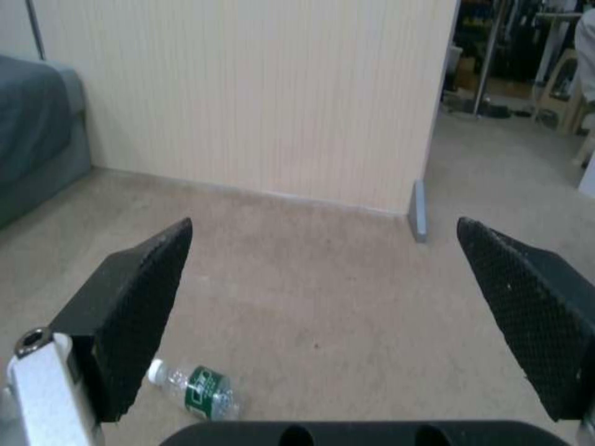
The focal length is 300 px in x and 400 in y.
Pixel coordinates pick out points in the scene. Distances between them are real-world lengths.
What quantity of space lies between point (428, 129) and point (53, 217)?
48.36 inches

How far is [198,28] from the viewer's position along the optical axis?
0.967 meters

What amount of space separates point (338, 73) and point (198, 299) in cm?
66.7

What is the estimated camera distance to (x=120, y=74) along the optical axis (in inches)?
41.68

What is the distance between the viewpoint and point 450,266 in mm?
910

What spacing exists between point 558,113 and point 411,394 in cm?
283.7

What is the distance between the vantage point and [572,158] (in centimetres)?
187.3

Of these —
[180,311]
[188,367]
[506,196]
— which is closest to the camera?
[188,367]

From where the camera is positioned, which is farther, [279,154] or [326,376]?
[279,154]

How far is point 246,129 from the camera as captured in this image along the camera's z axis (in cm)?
108.1

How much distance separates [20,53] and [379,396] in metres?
1.419

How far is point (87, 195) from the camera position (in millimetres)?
1055

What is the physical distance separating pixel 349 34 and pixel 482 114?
7.626 feet

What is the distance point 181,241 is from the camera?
0.112 metres

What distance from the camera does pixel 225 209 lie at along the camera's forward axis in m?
1.045

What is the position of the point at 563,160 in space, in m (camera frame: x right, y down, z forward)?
(1.610, -0.283, 1.815)

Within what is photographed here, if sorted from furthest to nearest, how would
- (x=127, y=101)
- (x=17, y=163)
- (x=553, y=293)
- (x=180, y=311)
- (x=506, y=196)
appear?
(x=506, y=196)
(x=127, y=101)
(x=17, y=163)
(x=180, y=311)
(x=553, y=293)

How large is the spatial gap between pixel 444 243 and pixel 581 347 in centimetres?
101.9

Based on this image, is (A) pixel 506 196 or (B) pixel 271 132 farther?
(A) pixel 506 196

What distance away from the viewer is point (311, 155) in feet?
3.579

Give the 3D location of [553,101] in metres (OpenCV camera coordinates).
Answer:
(2.134, -0.764, 2.499)

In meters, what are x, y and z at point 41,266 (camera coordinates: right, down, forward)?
(-0.674, 0.086, 0.782)

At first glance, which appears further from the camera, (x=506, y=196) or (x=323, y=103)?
(x=506, y=196)
